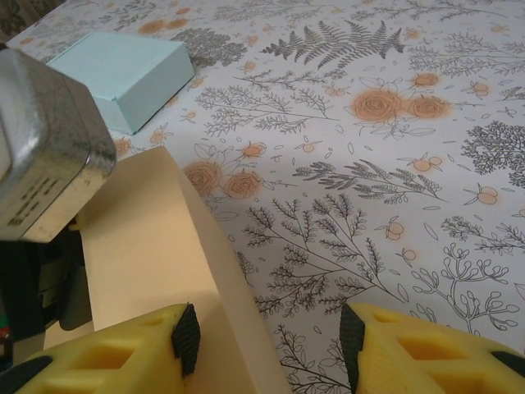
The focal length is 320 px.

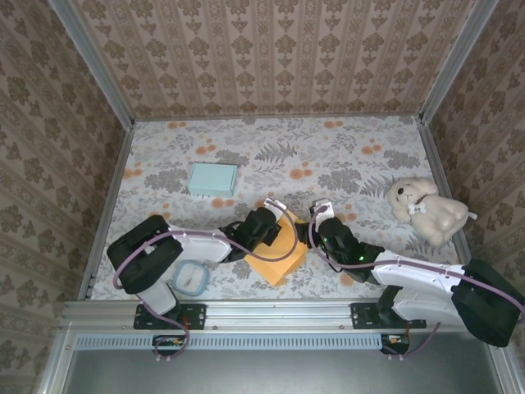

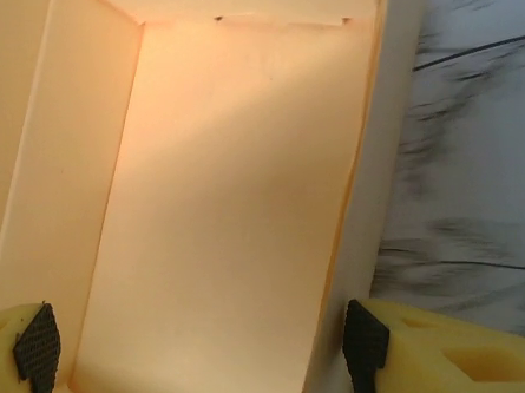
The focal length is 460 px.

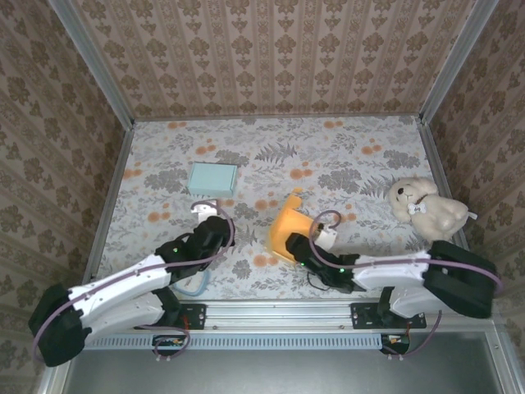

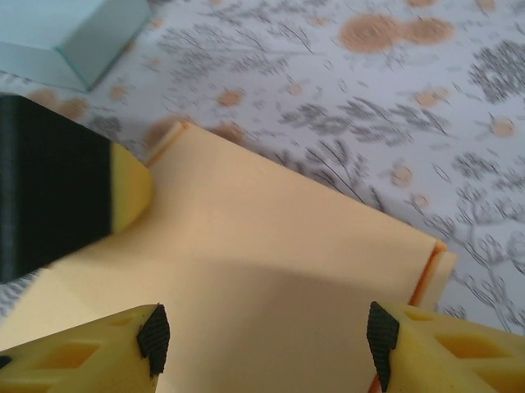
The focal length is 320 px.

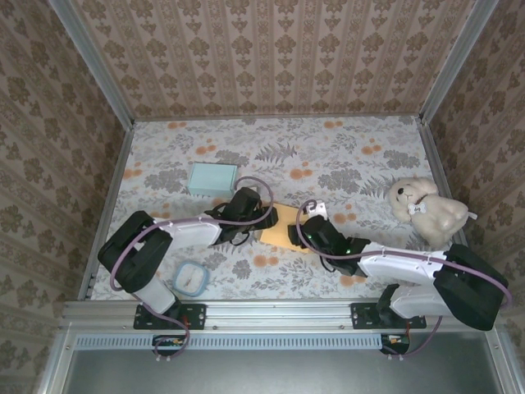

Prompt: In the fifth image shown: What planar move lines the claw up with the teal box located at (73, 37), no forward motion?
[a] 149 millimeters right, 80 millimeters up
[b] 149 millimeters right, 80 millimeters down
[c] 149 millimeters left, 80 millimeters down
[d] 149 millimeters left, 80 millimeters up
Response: [d]

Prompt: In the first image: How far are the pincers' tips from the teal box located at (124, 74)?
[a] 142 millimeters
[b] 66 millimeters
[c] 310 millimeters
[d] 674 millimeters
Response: [c]

